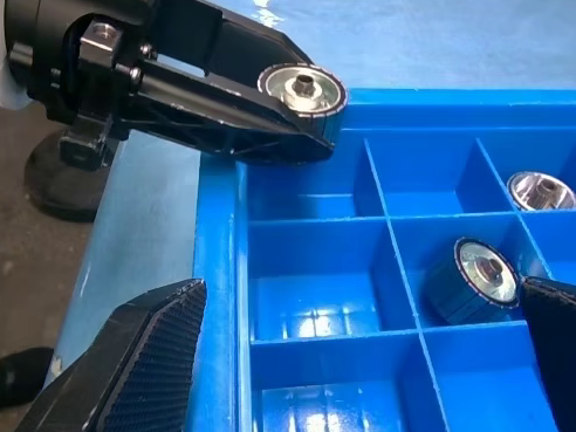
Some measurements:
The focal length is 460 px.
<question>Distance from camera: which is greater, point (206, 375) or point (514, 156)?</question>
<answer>Point (514, 156).</answer>
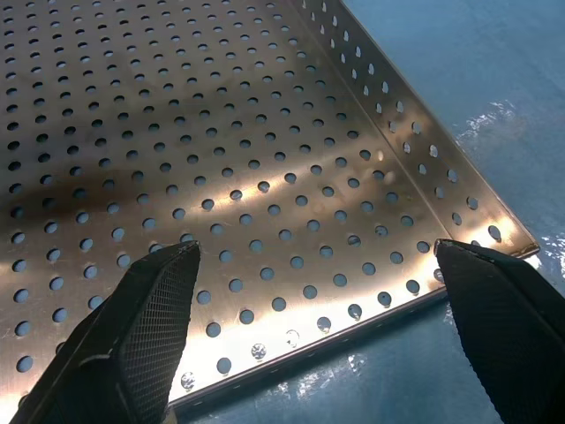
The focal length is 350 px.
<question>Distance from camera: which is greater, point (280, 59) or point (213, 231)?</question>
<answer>Point (280, 59).</answer>
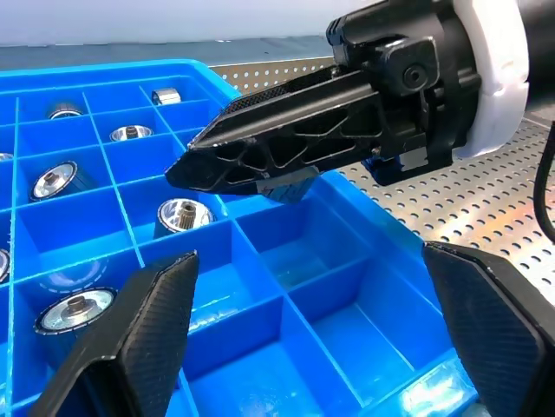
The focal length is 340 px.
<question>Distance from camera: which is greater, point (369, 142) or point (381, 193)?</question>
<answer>Point (381, 193).</answer>
